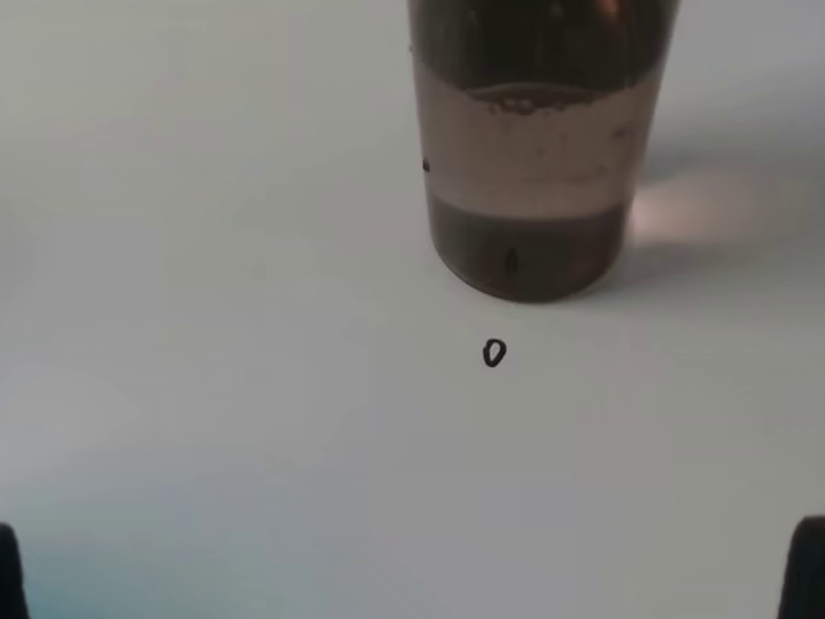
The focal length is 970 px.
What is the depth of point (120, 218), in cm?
36.3
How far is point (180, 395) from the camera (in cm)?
31.7
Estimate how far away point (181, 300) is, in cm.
34.1
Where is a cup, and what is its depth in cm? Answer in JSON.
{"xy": [545, 13], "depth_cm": 23.5}
